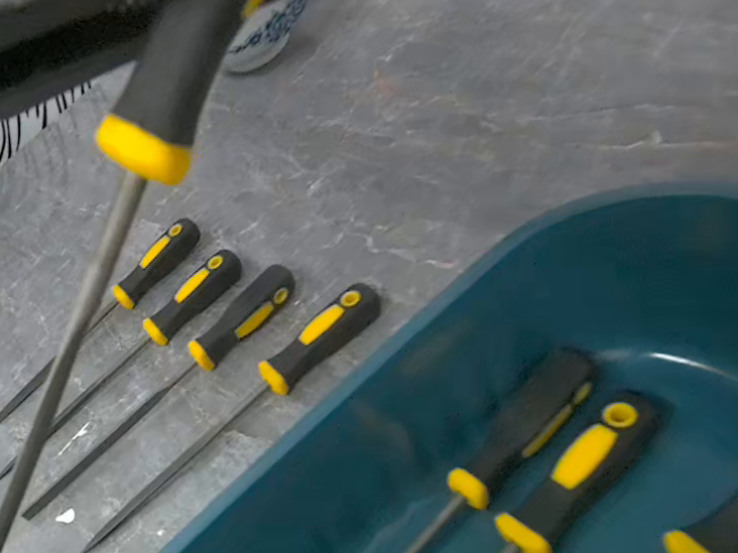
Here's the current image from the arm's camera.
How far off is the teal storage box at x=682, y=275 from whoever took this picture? approximately 26.3 cm
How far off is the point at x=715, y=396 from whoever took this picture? approximately 26.8 cm
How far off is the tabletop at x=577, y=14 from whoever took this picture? approximately 42.9 cm
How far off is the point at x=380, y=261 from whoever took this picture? approximately 35.4 cm
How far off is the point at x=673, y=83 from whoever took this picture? approximately 37.7 cm
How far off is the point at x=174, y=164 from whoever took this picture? approximately 8.9 cm
